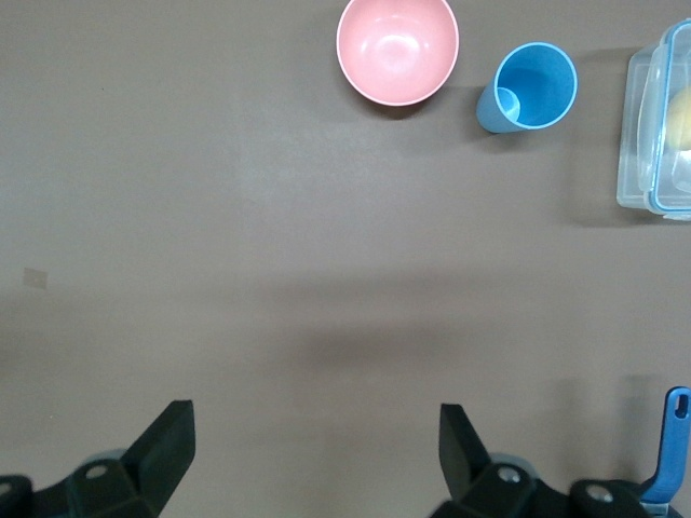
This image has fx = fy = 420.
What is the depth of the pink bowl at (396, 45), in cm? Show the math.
Real size: about 13.4 cm
Opposite edges: (337, 52), (457, 52)
Apparent size = 457 - 337 = 120 px
Depth = focal length * real size / apparent size = 420 * 13.4 / 120 = 46.9 cm
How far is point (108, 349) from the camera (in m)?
0.56
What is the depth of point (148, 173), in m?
0.53
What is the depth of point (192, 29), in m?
0.51
